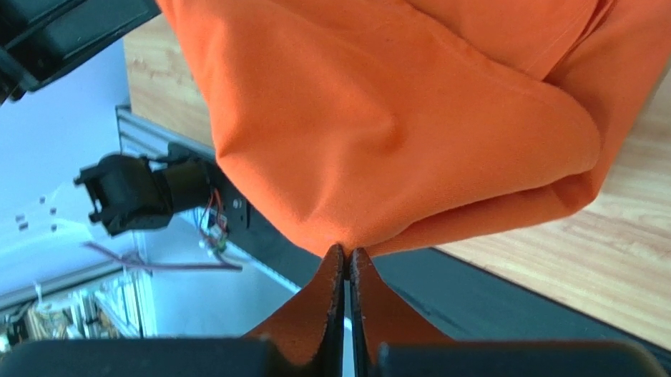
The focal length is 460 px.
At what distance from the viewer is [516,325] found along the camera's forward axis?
13.17 inches

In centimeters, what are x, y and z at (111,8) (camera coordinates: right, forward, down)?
(-11.1, 23.2, -8.9)

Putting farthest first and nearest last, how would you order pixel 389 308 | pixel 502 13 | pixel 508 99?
pixel 502 13, pixel 508 99, pixel 389 308

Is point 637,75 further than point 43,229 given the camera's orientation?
No

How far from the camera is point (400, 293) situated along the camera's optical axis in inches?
16.30

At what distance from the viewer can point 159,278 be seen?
0.882 m

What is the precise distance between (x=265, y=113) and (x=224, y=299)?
0.554m

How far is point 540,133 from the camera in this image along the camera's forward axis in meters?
0.212

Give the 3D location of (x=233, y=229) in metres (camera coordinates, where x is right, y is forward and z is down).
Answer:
(-0.133, 0.611, 0.054)

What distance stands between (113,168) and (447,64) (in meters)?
0.414

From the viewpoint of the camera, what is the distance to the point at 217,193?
0.611 metres

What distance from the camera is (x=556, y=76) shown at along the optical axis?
0.842 ft

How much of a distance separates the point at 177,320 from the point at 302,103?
78.2 centimetres

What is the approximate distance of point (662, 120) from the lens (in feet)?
0.790

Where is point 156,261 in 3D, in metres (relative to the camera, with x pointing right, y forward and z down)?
(-0.326, 0.850, 0.133)

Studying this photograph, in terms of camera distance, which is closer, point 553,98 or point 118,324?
point 553,98

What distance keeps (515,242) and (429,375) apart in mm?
316

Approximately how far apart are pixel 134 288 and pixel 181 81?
58.2cm

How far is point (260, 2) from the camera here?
0.693ft

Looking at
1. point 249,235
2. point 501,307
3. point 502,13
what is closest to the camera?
point 502,13

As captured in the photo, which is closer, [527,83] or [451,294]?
[527,83]

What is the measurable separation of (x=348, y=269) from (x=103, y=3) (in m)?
0.195

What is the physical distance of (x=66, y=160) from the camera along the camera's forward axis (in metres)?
0.807
